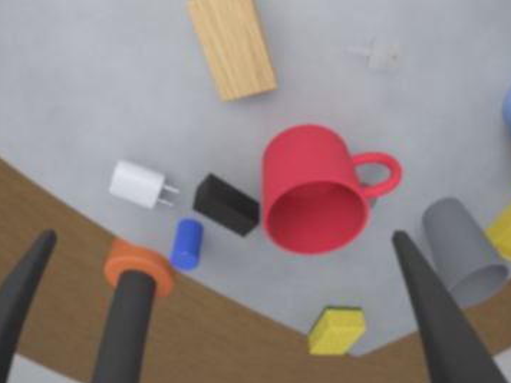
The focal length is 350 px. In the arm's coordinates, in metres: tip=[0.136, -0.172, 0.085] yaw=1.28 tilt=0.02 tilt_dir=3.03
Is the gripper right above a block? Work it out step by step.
Block: pixel (233, 40)
Spot straight below the gripper: (241, 45)
Offset right in the picture ≈ -0.005 m
Offset up in the picture ≈ 0.003 m
Picture right, in the arm's axes = (cos(yaw), sin(yaw)) = (cos(1.28), sin(1.28)) = (0.287, 0.958)
Picture up, in the arm's axes = (-sin(yaw), cos(yaw)) = (-0.958, 0.287)
Move = offset right * picture right + offset up * picture up = -0.005 * (0.287, 0.958) + 0.003 * (-0.958, 0.287) = (-0.004, -0.004) m
New position = tip + move = (0.136, -0.172) + (-0.004, -0.004) = (0.132, -0.176) m
Distance to move = sqrt((-0.004)^2 + (-0.004)^2) = 0.006 m
Lined up (within 0.02 m)? 0.006 < 0.02, so yes
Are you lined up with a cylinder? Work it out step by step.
Cylinder: pixel (187, 244)
Spot straight below the gripper: (241, 45)
Offset right in the picture ≈ -0.057 m
Offset up in the picture ≈ -0.192 m
Picture right, in the arm's axes = (cos(yaw), sin(yaw)) = (cos(1.28), sin(1.28)) = (0.287, 0.958)
Picture up, in the arm's axes = (-sin(yaw), cos(yaw)) = (-0.958, 0.287)
Move = offset right * picture right + offset up * picture up = -0.057 * (0.287, 0.958) + (-0.192) * (-0.958, 0.287) = (0.168, -0.110) m
New position = tip + move = (0.136, -0.172) + (0.168, -0.110) = (0.304, -0.282) m
Distance to move = sqrt(0.168^2 + (-0.110)^2) = 0.201 m
Lined up (within 0.02 m)? 0.201 >= 0.02, so no
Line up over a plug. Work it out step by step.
Plug: pixel (139, 184)
Spot straight below the gripper: (241, 45)
Offset right in the picture ≈ -0.095 m
Offset up in the picture ≈ -0.128 m
Picture right, in the arm's axes = (cos(yaw), sin(yaw)) = (cos(1.28), sin(1.28)) = (0.287, 0.958)
Picture up, in the arm's axes = (-sin(yaw), cos(yaw)) = (-0.958, 0.287)
Move = offset right * picture right + offset up * picture up = -0.095 * (0.287, 0.958) + (-0.128) * (-0.958, 0.287) = (0.095, -0.128) m
New position = tip + move = (0.136, -0.172) + (0.095, -0.128) = (0.231, -0.300) m
Distance to move = sqrt(0.095^2 + (-0.128)^2) = 0.159 m
Lined up before the move (within 0.02 m)? 0.159 >= 0.02, so no
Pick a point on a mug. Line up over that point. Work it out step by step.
Mug: pixel (317, 204)
Spot straight below the gripper: (241, 45)
Offset right in the picture ≈ 0.069 m
Offset up in the picture ≈ -0.157 m
Picture right, in the arm's axes = (cos(yaw), sin(yaw)) = (cos(1.28), sin(1.28)) = (0.287, 0.958)
Picture up, in the arm's axes = (-sin(yaw), cos(yaw)) = (-0.958, 0.287)
Move = offset right * picture right + offset up * picture up = 0.069 * (0.287, 0.958) + (-0.157) * (-0.958, 0.287) = (0.170, 0.021) m
New position = tip + move = (0.136, -0.172) + (0.170, 0.021) = (0.306, -0.151) m
Distance to move = sqrt(0.170^2 + 0.021^2) = 0.171 m
Lined up before the move (within 0.02 m)? 0.171 >= 0.02, so no
